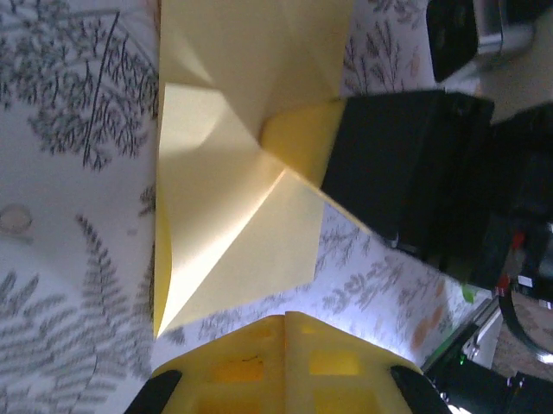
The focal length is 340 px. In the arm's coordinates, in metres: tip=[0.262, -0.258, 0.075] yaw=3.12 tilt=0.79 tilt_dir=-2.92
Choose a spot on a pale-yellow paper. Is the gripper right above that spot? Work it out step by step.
Pale-yellow paper: pixel (243, 60)
Where the gripper would land: (181, 264)
Offset right in the image ≈ 0.034 m
Offset up in the image ≈ 0.078 m
Image right, in the arm's axes = (cos(yaw), sin(yaw)) = (cos(3.12), sin(3.12)) = (-1.000, 0.022)
Image up, in the arm's axes = (-sin(yaw), cos(yaw)) = (-0.022, -1.000)
Move = offset right · image right + offset up · image up = 0.034 · (-1.000, 0.022) + 0.078 · (-0.022, -1.000) = (-0.036, -0.077) m
New position = tip + move = (0.262, -0.258) + (-0.036, -0.077) = (0.226, -0.335) m
Distance to move = √((-0.036)² + (-0.077)²) = 0.085 m
Lined up (within 0.02 m)? 0.085 ≥ 0.02, so no
